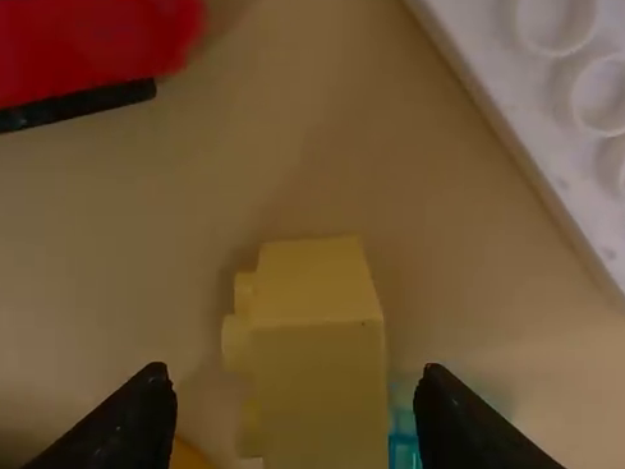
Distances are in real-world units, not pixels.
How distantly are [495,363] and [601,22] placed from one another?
0.069 meters

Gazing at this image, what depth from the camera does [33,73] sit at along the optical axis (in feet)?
0.206

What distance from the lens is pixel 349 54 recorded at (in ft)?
0.289

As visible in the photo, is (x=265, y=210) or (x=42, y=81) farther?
(x=265, y=210)

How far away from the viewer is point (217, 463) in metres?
0.119

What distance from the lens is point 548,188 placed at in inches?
3.51

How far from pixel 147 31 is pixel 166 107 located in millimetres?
26

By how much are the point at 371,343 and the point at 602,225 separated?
0.050 metres

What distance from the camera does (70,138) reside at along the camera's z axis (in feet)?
0.304

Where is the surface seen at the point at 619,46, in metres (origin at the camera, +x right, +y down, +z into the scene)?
(0.049, -0.030, 0.080)

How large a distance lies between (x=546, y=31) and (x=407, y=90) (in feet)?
0.078

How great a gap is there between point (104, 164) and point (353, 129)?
4.8cm

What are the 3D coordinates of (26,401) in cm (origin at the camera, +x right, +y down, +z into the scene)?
(-6.6, 3.8, 11.3)

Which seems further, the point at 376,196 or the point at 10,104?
the point at 376,196

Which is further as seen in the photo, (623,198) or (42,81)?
(623,198)

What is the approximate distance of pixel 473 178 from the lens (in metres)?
0.096

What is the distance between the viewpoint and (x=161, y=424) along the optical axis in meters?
0.087

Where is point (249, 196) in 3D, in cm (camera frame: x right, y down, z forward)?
(-1.2, -0.8, 9.7)

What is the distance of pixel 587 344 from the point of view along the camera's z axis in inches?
4.28

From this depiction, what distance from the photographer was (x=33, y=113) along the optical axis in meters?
0.068

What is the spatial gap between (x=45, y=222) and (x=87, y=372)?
0.116ft
